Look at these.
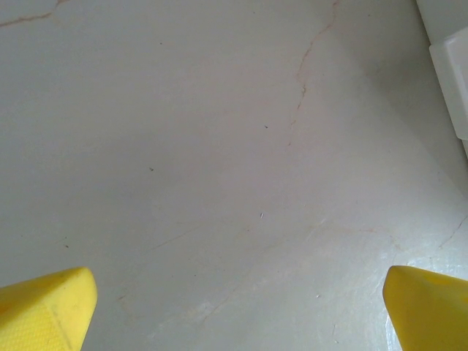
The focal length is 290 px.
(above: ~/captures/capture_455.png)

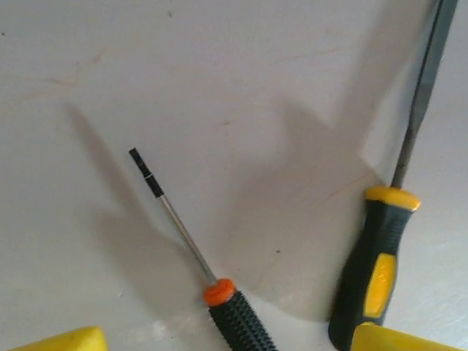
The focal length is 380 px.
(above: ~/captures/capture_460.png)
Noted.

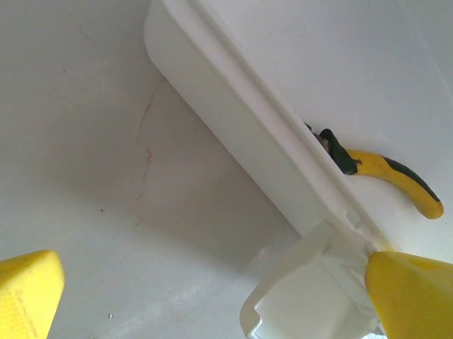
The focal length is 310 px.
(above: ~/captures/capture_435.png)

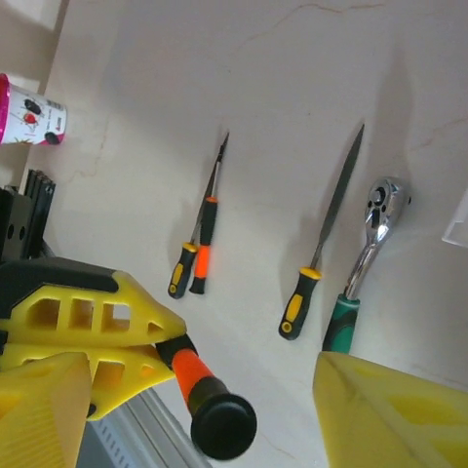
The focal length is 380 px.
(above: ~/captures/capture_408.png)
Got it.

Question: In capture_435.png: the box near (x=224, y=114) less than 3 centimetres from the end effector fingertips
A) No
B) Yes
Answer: A)

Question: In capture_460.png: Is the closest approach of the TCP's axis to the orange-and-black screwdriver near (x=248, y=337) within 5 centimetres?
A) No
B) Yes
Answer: B)

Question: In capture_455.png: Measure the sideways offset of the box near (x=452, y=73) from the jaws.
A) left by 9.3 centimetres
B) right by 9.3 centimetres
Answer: B)

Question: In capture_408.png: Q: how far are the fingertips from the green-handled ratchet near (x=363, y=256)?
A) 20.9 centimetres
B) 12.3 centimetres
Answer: A)

